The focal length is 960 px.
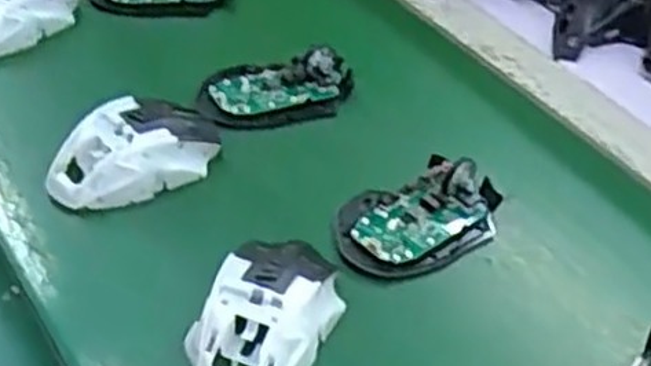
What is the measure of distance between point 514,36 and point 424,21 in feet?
0.25

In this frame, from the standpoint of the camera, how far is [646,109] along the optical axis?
2.440ft

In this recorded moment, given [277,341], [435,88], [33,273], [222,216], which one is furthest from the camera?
[435,88]

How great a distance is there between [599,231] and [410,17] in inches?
11.29

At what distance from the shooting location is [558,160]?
2.223 ft

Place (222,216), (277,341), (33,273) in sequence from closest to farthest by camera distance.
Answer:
(277,341)
(33,273)
(222,216)

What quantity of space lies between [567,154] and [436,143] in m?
0.09

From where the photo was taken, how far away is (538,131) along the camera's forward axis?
27.80 inches

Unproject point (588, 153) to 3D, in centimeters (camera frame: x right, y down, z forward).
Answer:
(18.7, -2.1, 68.6)

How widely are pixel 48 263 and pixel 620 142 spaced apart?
408 mm

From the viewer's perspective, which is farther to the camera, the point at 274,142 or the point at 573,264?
the point at 274,142

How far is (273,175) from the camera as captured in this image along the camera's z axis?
645 mm

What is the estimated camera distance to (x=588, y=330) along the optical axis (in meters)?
0.56

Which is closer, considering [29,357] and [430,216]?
[29,357]

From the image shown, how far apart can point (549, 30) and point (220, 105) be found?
302 millimetres

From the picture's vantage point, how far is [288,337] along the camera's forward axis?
0.50 metres

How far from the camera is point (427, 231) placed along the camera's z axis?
1.951ft

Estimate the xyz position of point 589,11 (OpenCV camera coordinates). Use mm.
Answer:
(221, -143, 808)

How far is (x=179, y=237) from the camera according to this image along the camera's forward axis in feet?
2.00

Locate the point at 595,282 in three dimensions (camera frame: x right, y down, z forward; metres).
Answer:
(0.164, 0.061, 0.585)

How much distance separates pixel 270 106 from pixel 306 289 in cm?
20.4

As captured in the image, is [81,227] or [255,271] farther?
[81,227]

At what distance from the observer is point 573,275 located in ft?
1.93
